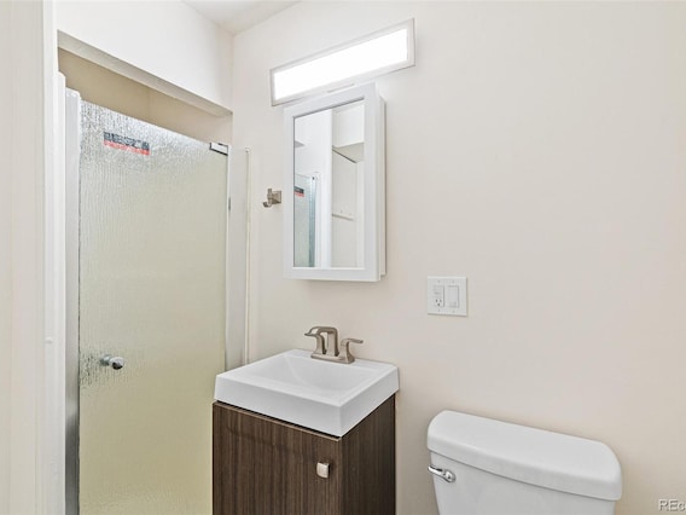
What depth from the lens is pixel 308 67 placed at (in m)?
1.44

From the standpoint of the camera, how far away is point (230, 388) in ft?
3.84

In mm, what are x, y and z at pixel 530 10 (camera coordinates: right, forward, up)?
(553, 1090, 726)

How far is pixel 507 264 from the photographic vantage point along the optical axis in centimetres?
111

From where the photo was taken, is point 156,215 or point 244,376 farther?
point 156,215

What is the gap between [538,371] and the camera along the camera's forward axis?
42.2 inches

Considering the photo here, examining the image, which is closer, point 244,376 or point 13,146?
point 13,146

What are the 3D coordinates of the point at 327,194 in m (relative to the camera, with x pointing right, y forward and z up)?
(-0.05, 1.39, 0.23)

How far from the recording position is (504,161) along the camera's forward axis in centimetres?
112

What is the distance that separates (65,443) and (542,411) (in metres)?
1.42

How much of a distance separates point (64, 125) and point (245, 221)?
2.39 ft

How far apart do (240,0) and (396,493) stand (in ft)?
6.41

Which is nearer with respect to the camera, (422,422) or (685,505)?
(685,505)

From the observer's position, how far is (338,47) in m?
1.34

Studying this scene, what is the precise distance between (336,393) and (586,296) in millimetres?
772

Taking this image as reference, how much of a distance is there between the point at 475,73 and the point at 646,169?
0.55 meters

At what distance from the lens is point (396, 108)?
1300mm

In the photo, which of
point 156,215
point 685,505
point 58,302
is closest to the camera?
point 685,505

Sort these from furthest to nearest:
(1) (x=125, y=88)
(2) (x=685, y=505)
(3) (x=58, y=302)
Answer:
(1) (x=125, y=88) → (3) (x=58, y=302) → (2) (x=685, y=505)

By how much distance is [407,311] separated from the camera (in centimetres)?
128

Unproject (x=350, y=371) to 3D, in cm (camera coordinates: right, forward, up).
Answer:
(3, 130, -40)

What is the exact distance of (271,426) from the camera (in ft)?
3.56

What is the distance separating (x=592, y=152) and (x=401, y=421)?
39.7 inches
